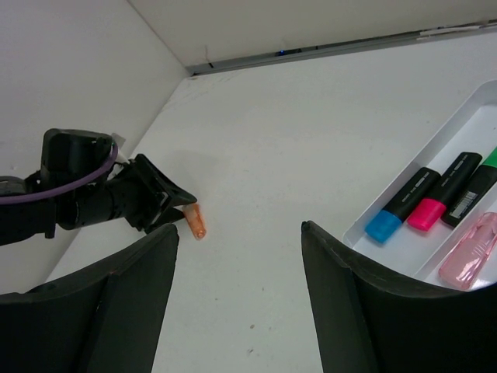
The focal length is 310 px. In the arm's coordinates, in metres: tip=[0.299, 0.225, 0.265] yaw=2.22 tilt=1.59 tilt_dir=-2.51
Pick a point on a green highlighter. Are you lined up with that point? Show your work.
Green highlighter: pixel (482, 180)
Going straight down, the gripper lands at: (364, 343)
Gap right in the picture ≈ 0.159 m
Gap up in the picture ≈ 0.125 m
Picture right, in the arm's axes = (cos(yaw), sin(yaw)) = (cos(2.22), sin(2.22)) = (-0.605, 0.797)
Picture up, in the arm's axes = (-sin(yaw), cos(yaw)) = (-0.797, -0.605)
Move = gap right * picture right + gap up * picture up = 0.159 * (-0.605, 0.797) + 0.125 * (-0.797, -0.605) = (-0.196, 0.051) m
New position = tip + move = (0.299, 0.225) + (-0.196, 0.051) = (0.103, 0.276) m
Length of the move = sqrt((-0.196)^2 + 0.051^2) = 0.203 m
Lined up (within 0.02 m)? 0.203 >= 0.02, so no
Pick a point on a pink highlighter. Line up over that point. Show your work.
Pink highlighter: pixel (461, 267)
Going straight down, the gripper lands at: (364, 343)
Gap right in the picture ≈ 0.107 m
Gap up in the picture ≈ 0.045 m
Picture right, in the arm's axes = (cos(yaw), sin(yaw)) = (cos(2.22), sin(2.22)) = (-0.605, 0.797)
Picture up, in the arm's axes = (-sin(yaw), cos(yaw)) = (-0.797, -0.605)
Move = gap right * picture right + gap up * picture up = 0.107 * (-0.605, 0.797) + 0.045 * (-0.797, -0.605) = (-0.101, 0.058) m
New position = tip + move = (0.299, 0.225) + (-0.101, 0.058) = (0.198, 0.283) m
Length of the move = sqrt((-0.101)^2 + 0.058^2) = 0.116 m
Already lined up (within 0.02 m)? 0.116 >= 0.02, so no
